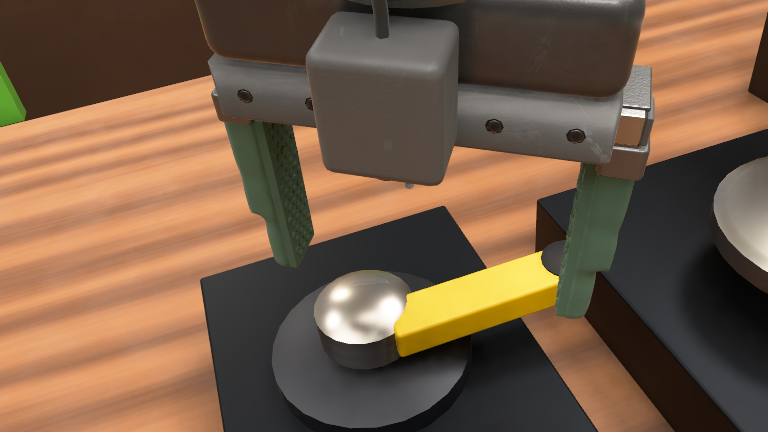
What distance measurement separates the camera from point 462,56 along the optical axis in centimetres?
16.1

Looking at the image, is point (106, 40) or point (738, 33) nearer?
point (738, 33)

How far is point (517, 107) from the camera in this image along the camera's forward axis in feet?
0.55

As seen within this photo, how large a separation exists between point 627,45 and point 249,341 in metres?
0.27

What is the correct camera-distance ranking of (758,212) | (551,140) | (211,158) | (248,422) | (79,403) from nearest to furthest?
(551,140) < (248,422) < (758,212) < (79,403) < (211,158)

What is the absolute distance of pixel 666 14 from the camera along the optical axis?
2.440 ft

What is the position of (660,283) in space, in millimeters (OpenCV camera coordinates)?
(153, 37, 371)

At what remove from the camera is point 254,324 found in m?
0.37

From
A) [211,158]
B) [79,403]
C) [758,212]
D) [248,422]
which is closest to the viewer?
[248,422]

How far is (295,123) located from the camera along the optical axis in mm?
193

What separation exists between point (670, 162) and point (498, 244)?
0.13 m

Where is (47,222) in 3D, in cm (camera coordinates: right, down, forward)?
(-28.7, 0.6, 57.2)

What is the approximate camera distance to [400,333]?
30.0 centimetres

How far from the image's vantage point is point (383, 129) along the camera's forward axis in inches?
6.17

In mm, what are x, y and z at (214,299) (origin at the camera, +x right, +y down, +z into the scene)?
(-98, 48, 388)

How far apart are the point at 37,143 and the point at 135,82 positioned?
4.674 ft

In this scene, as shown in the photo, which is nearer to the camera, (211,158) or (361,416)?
(361,416)

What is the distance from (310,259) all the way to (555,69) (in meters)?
0.27

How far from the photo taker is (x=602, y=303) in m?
0.39

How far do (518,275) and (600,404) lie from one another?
0.11 meters

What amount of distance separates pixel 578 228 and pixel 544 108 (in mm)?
58

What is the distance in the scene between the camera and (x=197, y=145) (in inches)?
25.29

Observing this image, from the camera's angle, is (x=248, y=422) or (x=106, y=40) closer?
(x=248, y=422)
